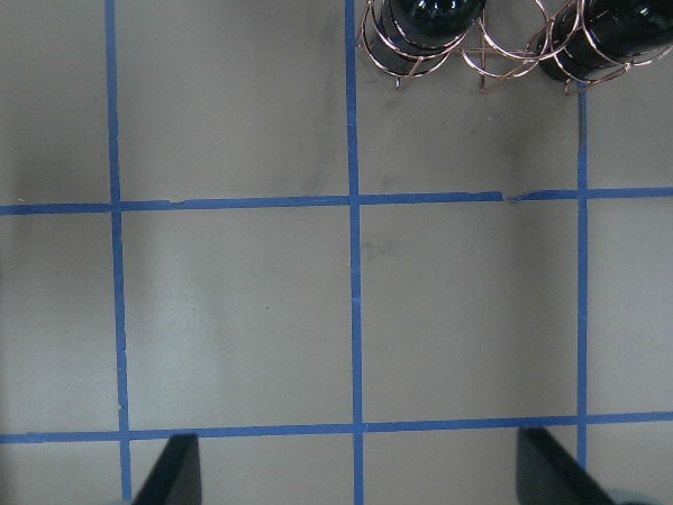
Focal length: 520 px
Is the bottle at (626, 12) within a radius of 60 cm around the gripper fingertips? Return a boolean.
True
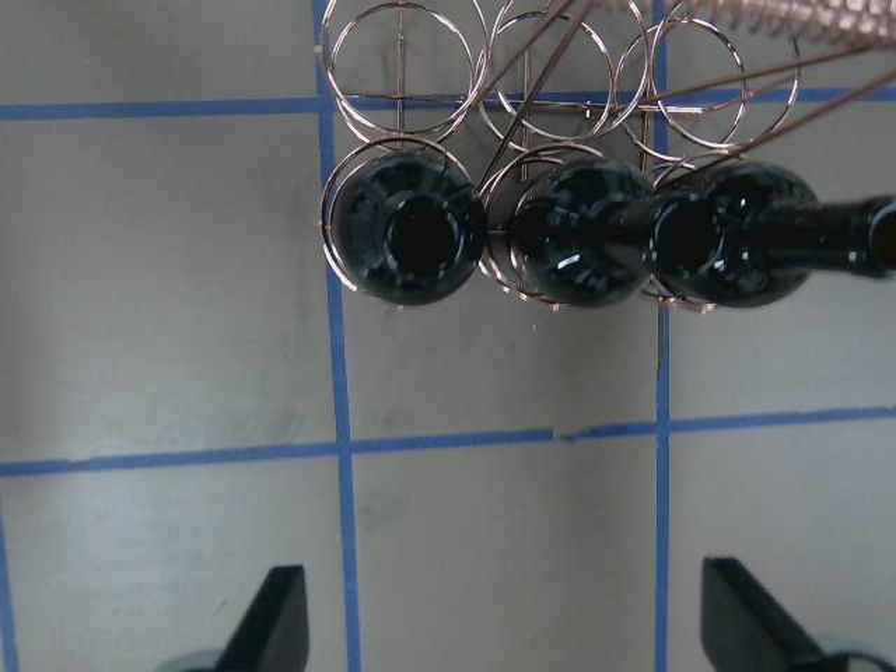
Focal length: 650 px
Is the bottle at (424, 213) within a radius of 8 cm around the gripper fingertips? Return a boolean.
False
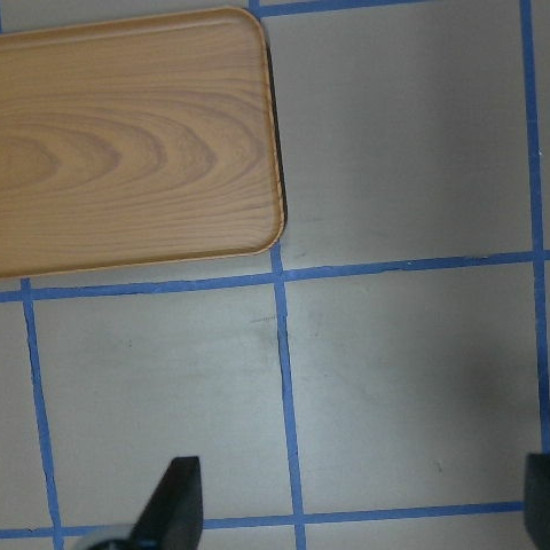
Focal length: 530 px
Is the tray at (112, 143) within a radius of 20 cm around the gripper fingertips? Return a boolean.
False
